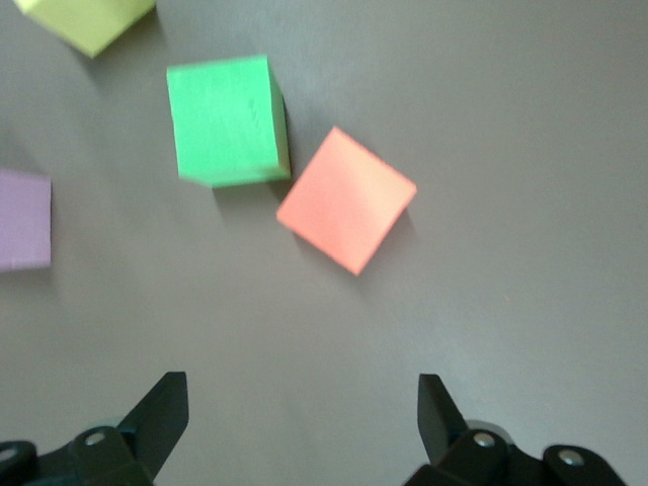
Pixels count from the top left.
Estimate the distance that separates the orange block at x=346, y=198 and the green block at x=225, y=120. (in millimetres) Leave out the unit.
84
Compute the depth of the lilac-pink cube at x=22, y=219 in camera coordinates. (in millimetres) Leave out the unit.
265
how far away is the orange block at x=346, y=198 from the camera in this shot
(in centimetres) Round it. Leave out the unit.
23
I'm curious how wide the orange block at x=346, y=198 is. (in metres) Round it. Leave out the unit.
0.06
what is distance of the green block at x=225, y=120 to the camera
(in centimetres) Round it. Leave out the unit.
23
